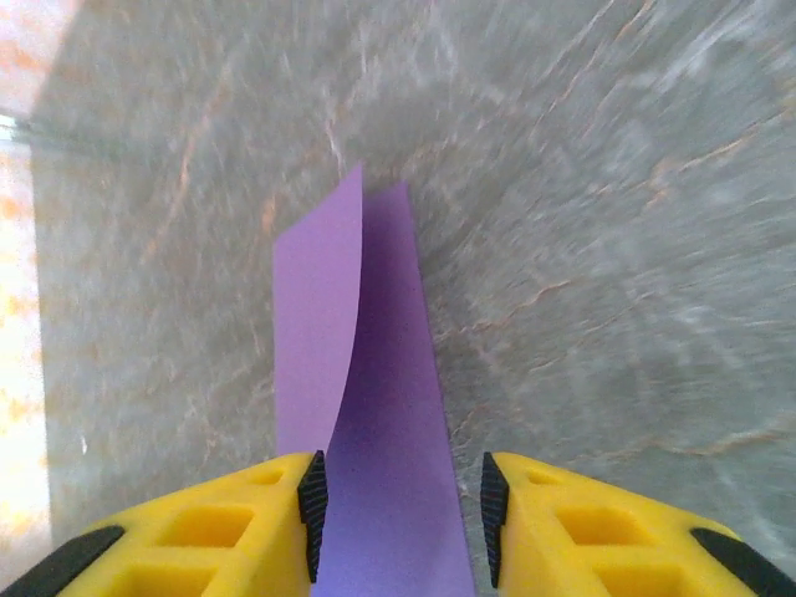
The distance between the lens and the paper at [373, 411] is 8 in.
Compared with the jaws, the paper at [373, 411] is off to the left.
